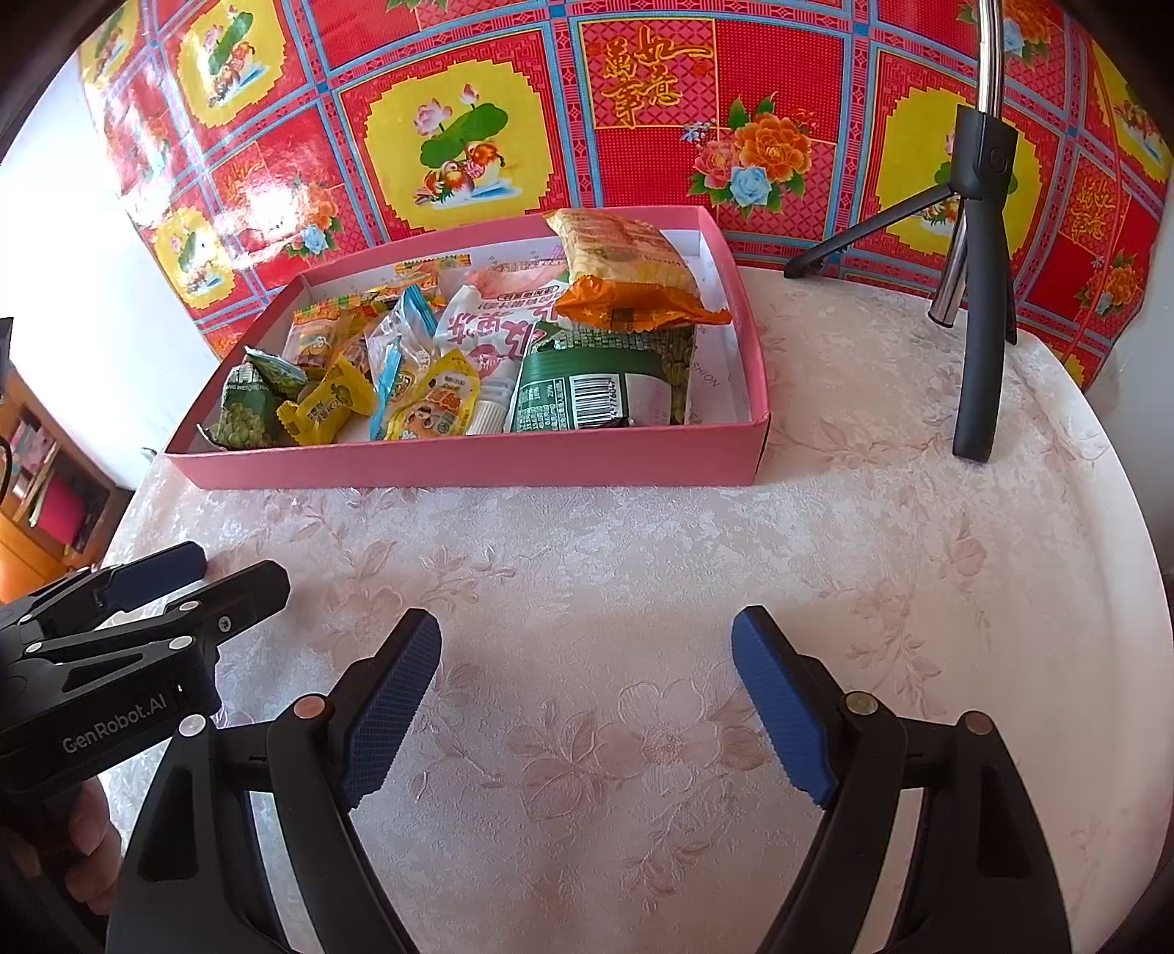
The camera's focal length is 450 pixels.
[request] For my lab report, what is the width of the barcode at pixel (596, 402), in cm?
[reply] 1.5 centimetres
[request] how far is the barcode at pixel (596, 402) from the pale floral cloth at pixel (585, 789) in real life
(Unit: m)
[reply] 0.108 metres
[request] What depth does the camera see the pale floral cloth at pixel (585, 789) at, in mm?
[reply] 99 millimetres
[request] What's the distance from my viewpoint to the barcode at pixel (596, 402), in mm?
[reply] 129 millimetres
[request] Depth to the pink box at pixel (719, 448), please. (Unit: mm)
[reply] 127 millimetres
